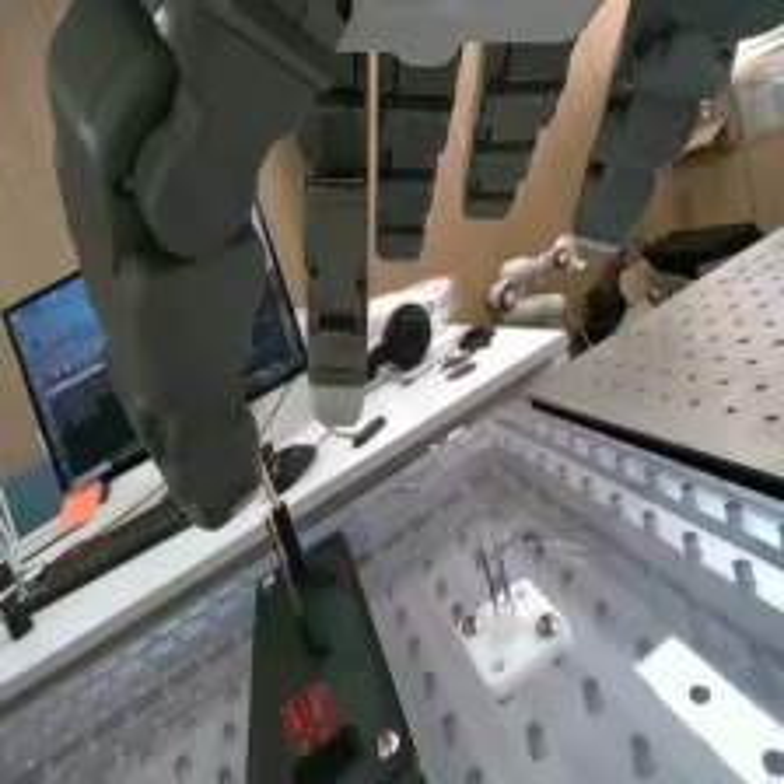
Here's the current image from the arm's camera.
closer one (the small white block, the dark plate): the small white block
the small white block width: 3.9 centimeters
point-to-point distance the dark plate–the small white block: 9.7 centimeters
